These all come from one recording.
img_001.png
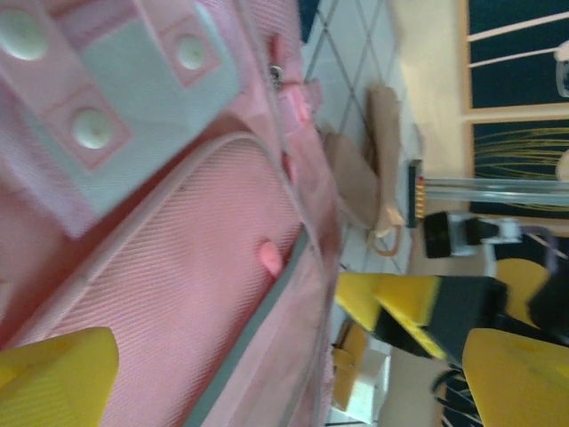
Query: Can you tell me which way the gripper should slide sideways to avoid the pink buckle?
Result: right
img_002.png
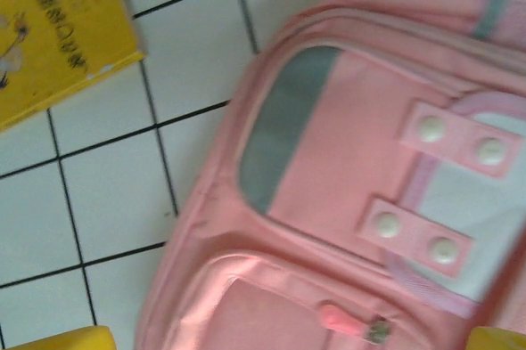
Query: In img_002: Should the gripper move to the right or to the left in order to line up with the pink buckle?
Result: right
